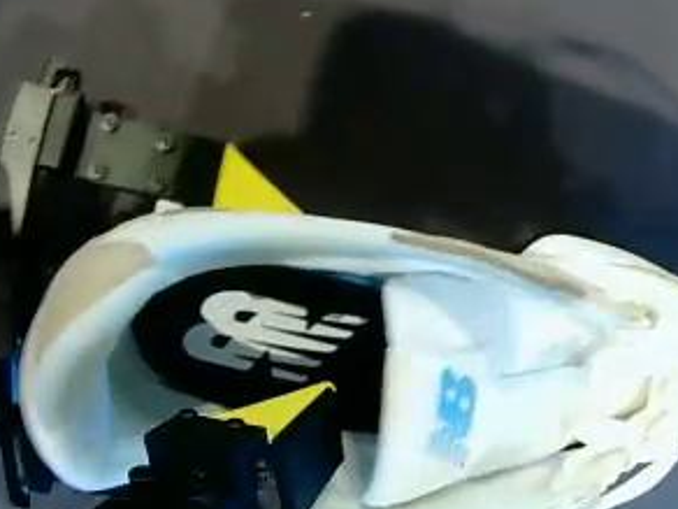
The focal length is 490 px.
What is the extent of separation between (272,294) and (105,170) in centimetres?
6.6

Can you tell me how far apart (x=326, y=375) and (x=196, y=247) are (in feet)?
0.251

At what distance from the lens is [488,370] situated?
11.6cm

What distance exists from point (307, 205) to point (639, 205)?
0.174 m

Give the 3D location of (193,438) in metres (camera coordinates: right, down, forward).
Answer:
(-0.029, 0.033, 0.083)

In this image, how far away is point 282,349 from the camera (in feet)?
0.539

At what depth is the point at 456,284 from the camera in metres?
0.118

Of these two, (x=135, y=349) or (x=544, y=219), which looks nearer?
(x=135, y=349)

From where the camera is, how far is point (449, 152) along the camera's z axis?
0.678ft

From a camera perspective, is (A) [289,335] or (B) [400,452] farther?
(A) [289,335]

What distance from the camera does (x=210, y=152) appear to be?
14.5 cm

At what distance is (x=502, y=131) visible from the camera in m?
0.209

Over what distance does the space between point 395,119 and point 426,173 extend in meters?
0.027

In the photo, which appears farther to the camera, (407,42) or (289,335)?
(407,42)

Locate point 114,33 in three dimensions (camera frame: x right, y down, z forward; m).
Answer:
(-0.105, -0.087, 0.181)

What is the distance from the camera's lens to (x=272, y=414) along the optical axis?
0.329 ft

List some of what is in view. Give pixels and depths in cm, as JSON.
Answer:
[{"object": "black insole", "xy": [242, 331], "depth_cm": 16.1}]

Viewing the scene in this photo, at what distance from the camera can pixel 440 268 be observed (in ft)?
0.380
